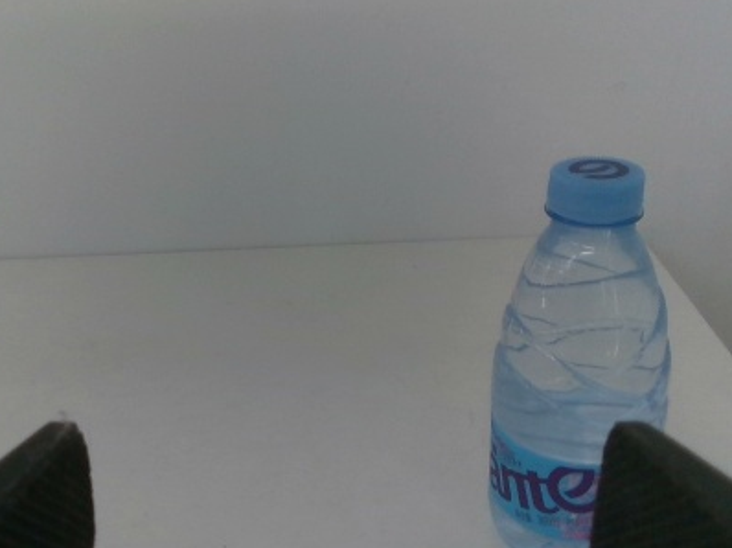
how much distance between gripper fingers and the bottle at pixel (583, 355)
Report lengths in inches.
7.6
